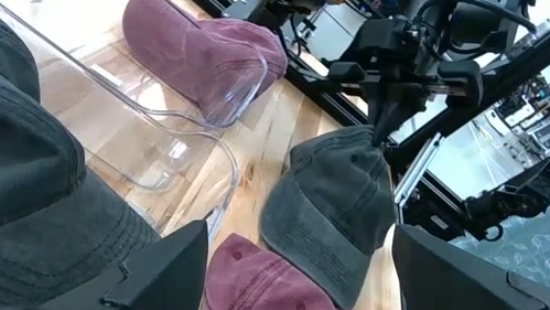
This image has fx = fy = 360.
Of the statements the dark hat seen at (29,225) is nearer or the maroon hat seen at (213,56) is nearer, regarding closeness to the lens, which one is an error? The maroon hat is nearer
If you rotated the image a full 360 degrees, which side of the dark hat seen at (29,225) would the maroon hat seen at (213,56) be on, right or left? Right
If I stand where the camera is, which way do I move my hand to go from the dark hat seen at (29,225) to the maroon hat seen at (213,56), right or left? Right
Does a band rising from the image's bottom edge touch the maroon hat seen at (213,56) before it touches the dark hat seen at (29,225)? No
